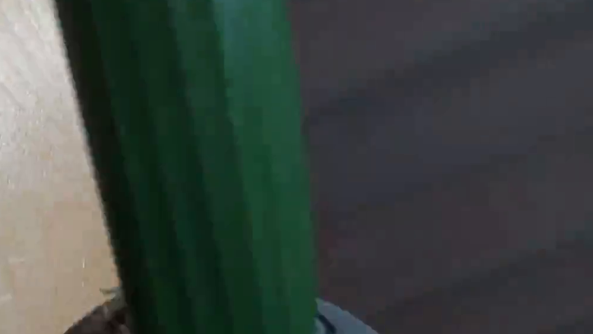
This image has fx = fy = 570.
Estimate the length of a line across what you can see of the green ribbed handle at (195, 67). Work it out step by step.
Real size ≈ 2.8 cm
Opposite edges: (78, 95), (291, 45)
Size in pixels = √((291 - 78)² + (95 - 45)²) = 219 px
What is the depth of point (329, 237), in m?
1.180
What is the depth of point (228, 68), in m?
0.069
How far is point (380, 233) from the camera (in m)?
1.150
